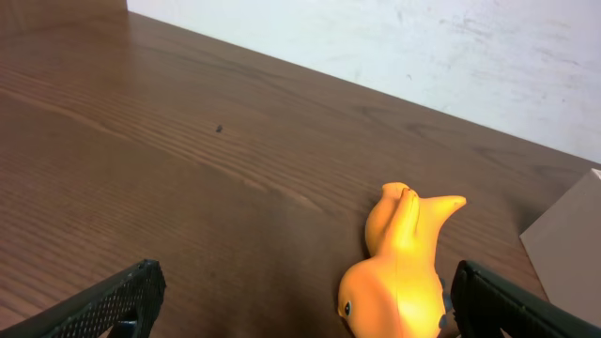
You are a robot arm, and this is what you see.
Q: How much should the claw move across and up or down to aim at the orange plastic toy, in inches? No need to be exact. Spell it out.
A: right by two inches; down by three inches
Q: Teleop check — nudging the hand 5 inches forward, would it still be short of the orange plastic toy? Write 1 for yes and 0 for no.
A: 0
